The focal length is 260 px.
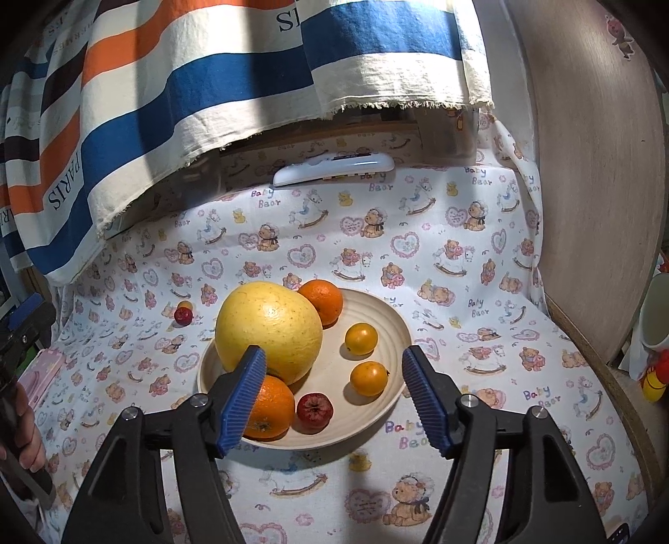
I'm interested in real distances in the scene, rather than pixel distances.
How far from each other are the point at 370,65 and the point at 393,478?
31.8cm

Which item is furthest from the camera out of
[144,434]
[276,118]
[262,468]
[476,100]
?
[276,118]

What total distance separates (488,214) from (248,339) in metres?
0.295

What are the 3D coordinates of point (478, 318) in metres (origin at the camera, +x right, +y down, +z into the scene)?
(0.183, 0.047, 0.290)

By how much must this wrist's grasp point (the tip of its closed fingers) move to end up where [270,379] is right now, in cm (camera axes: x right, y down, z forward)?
(-4.4, 2.9, 3.1)

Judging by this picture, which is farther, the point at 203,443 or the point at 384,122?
the point at 384,122

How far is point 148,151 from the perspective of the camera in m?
0.223

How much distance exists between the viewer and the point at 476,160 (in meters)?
0.289

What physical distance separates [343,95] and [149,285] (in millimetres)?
401

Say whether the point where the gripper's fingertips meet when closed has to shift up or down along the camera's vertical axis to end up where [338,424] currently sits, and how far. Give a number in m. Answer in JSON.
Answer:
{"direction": "down", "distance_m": 0.067}

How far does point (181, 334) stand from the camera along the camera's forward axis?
0.974 feet

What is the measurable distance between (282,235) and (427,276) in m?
0.187

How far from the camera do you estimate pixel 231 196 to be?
294 millimetres

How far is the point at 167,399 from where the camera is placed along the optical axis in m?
0.202

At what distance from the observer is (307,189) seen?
0.922 ft

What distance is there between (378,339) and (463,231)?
17.0cm

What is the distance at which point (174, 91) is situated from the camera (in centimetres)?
17.2

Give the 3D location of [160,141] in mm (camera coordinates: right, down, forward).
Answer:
(-213, -172, 225)

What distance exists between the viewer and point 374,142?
0.357 m

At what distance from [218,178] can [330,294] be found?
9.22 inches

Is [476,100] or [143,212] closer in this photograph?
[476,100]

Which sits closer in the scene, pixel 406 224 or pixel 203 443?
pixel 203 443

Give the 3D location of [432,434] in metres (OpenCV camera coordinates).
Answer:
(0.033, 0.051, 0.070)

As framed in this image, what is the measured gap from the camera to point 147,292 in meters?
0.357

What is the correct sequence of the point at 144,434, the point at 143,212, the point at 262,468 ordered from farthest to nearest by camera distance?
the point at 143,212, the point at 262,468, the point at 144,434

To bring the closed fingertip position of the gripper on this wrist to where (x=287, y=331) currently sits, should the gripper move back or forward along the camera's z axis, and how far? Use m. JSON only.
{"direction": "forward", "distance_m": 0.037}

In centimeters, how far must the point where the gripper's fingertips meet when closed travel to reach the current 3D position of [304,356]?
5.3
